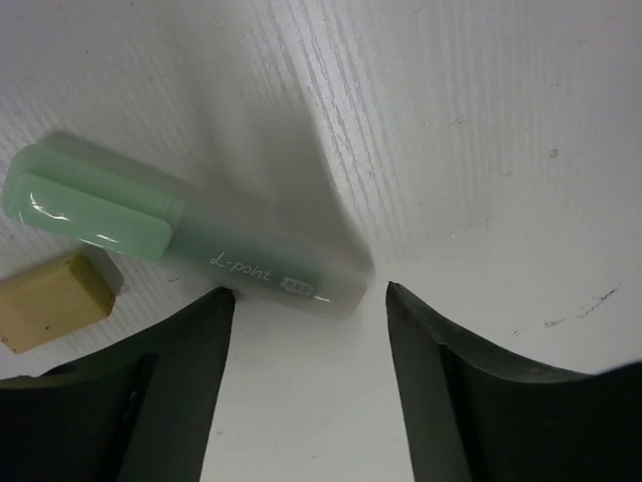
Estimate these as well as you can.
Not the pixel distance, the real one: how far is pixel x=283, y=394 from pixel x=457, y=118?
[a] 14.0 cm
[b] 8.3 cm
a
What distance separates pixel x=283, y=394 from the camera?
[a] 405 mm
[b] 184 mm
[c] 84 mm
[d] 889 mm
b
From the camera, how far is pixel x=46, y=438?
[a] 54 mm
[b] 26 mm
a
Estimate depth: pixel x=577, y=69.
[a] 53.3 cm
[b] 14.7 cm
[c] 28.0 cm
b
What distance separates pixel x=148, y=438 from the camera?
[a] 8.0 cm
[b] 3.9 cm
a
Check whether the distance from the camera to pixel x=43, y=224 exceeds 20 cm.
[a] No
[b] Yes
a
